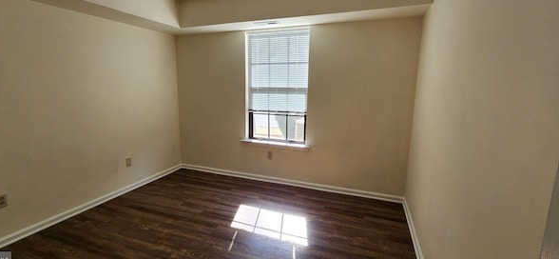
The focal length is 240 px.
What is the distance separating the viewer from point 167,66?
355 cm

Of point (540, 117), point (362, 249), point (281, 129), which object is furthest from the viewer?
point (281, 129)

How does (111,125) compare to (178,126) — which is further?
(178,126)

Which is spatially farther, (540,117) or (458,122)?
(458,122)

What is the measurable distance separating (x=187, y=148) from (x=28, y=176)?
1.99 metres

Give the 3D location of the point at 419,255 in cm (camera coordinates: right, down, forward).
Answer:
(112, 101, 198)

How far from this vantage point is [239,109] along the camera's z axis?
11.5 ft

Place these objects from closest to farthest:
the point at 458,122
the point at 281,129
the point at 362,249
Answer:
the point at 458,122 → the point at 362,249 → the point at 281,129

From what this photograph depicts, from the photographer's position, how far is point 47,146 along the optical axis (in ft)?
7.35

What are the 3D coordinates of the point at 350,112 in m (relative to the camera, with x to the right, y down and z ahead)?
(0.88, -0.21, 3.00)

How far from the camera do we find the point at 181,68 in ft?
12.1

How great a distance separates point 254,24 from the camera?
9.55ft

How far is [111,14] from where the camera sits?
2.47m

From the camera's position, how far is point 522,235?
0.76m

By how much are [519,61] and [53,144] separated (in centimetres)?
341

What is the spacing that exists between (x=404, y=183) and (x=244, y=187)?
2.03m

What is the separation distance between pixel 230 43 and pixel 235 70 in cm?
39

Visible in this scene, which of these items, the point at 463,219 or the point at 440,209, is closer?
the point at 463,219

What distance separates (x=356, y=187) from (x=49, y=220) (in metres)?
3.39

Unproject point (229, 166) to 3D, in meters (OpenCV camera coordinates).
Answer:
(-0.79, 0.58, 3.73)

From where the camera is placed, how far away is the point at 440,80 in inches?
69.7

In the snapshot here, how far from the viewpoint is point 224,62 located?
3.44 meters

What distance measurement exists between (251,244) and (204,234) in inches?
18.6
